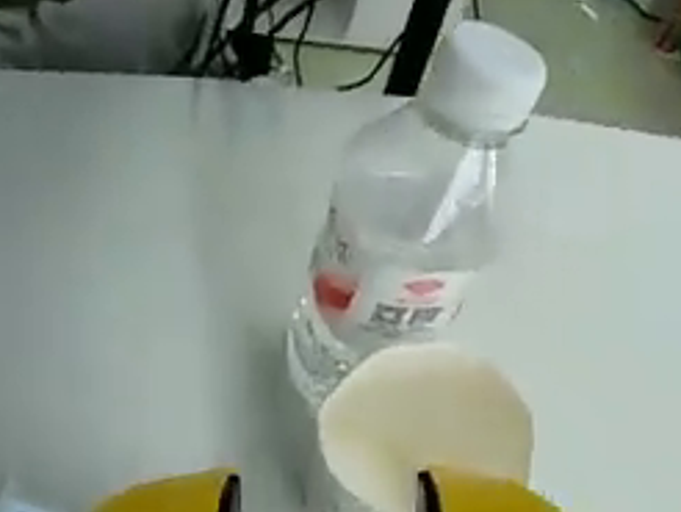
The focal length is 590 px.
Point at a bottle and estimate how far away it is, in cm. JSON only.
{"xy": [405, 244], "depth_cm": 17.3}
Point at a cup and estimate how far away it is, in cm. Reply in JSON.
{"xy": [416, 408], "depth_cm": 19.4}
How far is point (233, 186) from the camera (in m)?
0.340
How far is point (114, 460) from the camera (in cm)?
21.5
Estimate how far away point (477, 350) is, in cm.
29.5
